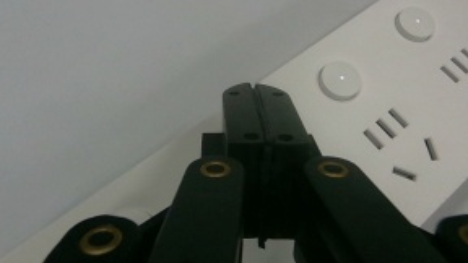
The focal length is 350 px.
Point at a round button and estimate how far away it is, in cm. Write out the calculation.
Position in the image: (415, 23)
Opposite edges: (402, 12), (429, 38)
Span in the image = √((429 − 402)² + (38 − 12)²) = 37 px
True span ≈ 1.4 cm
Distance = focal length × true span ÷ span in the image = 350 × 1.4 ÷ 37 = 13.2 cm
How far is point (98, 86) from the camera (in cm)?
15.1
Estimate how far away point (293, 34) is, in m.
0.168
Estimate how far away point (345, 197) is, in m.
0.067
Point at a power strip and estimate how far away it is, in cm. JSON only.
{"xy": [421, 81], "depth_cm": 12.6}
